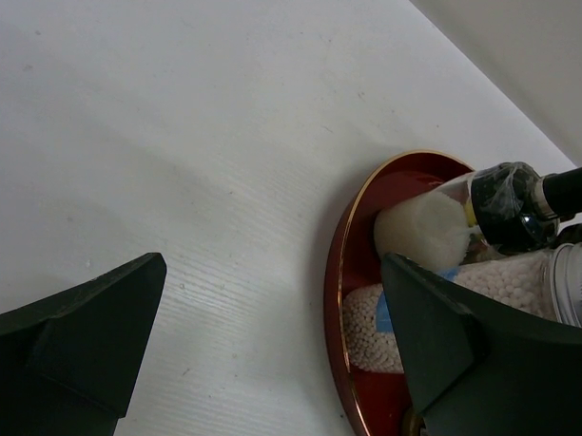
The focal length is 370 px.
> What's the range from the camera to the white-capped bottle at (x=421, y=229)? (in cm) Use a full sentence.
Seen from the camera, the white-capped bottle at (x=421, y=229) lies at a depth of 26.1 cm.
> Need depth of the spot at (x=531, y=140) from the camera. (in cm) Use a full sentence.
Relative to the camera, the spot at (x=531, y=140) sits at a depth of 56.1 cm.
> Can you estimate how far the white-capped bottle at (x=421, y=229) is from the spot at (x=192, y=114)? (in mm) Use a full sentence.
The vector from the spot at (x=192, y=114) to the white-capped bottle at (x=421, y=229) has a length of 175 mm.
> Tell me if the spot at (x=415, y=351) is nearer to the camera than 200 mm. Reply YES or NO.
YES
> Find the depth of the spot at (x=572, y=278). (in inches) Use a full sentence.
Looking through the camera, the spot at (x=572, y=278) is about 5.7 in away.
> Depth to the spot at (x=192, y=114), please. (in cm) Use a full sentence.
The camera sees the spot at (x=192, y=114) at a depth of 24.3 cm.
